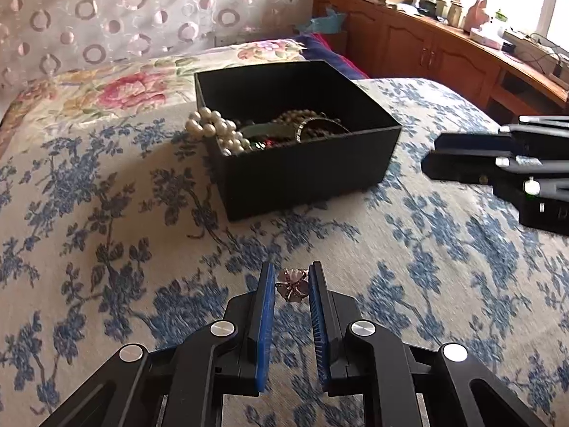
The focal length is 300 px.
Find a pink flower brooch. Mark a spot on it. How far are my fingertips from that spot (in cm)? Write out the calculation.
Where the fingertips would meet: at (291, 275), depth ~ 13.1 cm
Pink flower brooch: at (292, 285), depth ~ 11.7 cm
Forward = object depth - fingertip depth = 11.7 - 13.1 = -1.4 cm
Right of the fingertips ~ 0.0 cm
Down from the fingertips ~ 0.1 cm
Straight-line distance = sqrt(forward**2 + right**2 + down**2) = sqrt((-1.4)**2 + 0.0**2 + 0.1**2) = 1.4 cm
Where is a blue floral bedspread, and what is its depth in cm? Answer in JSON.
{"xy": [75, 255], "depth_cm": 16.4}
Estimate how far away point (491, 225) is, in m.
0.216
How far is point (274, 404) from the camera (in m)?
0.121
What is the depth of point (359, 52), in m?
1.717
